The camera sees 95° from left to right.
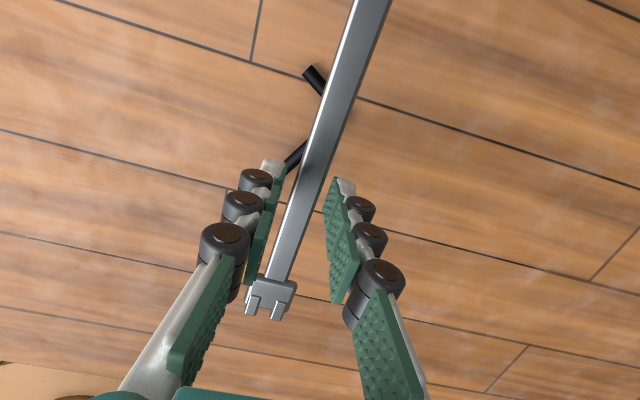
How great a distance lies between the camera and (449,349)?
417 mm

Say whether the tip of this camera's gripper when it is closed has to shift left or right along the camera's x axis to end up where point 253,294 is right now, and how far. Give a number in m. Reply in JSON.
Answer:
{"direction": "left", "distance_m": 0.036}

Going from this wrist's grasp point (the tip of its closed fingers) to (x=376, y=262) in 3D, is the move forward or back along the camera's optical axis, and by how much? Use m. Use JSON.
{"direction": "back", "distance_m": 0.048}

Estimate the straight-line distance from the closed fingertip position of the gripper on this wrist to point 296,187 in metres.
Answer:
0.016

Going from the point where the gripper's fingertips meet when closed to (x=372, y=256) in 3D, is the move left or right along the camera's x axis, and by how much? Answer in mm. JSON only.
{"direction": "right", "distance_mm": 27}

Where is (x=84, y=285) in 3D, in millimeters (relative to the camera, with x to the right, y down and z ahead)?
(-280, 102, 353)

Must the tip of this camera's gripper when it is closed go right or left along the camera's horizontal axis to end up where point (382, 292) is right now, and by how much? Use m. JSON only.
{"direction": "right", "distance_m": 0.027}

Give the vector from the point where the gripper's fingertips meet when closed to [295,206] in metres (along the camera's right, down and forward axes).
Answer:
(-0.006, 0.002, 0.018)

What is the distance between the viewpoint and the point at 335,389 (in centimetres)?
45.6

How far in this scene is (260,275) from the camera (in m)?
0.191

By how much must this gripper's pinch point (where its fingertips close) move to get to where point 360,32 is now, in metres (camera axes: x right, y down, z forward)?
(0.025, -0.074, -0.022)

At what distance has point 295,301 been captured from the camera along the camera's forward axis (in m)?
0.370

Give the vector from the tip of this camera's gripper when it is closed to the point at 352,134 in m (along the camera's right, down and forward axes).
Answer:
(0.038, -0.062, 0.125)

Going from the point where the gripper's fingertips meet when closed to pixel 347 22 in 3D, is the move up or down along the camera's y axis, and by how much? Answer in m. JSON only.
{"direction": "up", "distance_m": 0.077}

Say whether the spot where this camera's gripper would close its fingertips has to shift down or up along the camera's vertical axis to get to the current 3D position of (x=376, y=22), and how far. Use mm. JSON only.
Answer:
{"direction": "up", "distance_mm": 77}

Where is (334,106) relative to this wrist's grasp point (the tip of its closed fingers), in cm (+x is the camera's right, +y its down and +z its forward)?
(1.5, -4.6, -0.8)

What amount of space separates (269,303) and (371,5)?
0.582 ft

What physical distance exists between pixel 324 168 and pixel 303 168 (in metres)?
0.011

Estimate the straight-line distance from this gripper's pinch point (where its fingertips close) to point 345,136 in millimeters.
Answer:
143
